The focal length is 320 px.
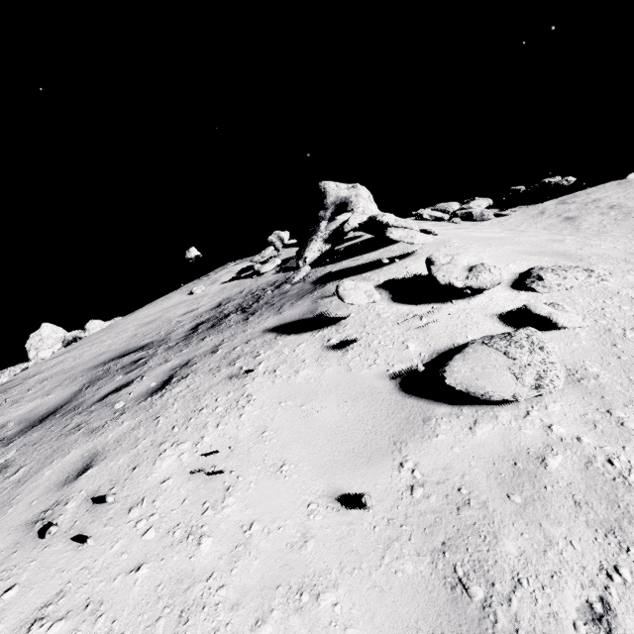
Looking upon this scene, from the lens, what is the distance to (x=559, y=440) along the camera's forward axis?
199cm

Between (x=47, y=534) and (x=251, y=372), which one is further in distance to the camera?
(x=251, y=372)

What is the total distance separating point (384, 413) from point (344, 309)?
2105 millimetres

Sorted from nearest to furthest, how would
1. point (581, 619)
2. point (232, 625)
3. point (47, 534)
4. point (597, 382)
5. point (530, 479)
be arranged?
point (581, 619), point (232, 625), point (530, 479), point (47, 534), point (597, 382)

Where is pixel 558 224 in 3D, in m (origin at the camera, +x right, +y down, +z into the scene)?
(6.97, -2.68, 9.16)

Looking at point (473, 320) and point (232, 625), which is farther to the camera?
point (473, 320)

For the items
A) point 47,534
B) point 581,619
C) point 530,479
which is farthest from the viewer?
point 47,534

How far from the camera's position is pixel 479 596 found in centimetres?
132

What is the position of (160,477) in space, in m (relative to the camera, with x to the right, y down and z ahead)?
(-1.18, 1.22, 2.40)

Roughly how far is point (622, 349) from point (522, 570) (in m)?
2.27

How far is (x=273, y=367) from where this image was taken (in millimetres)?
3453

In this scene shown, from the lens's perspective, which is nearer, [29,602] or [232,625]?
[232,625]

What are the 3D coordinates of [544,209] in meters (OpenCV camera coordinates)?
(8.16, -3.86, 11.38)

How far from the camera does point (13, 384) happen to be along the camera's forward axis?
6305mm

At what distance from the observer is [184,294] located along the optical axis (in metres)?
12.2

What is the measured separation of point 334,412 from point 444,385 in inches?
37.8

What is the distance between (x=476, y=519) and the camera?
163cm

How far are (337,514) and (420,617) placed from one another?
619 millimetres

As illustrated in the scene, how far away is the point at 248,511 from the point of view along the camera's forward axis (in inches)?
78.0

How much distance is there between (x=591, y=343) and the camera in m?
2.81

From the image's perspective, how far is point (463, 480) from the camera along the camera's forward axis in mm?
1860

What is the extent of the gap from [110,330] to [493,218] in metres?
15.0

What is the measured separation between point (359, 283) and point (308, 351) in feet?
3.37
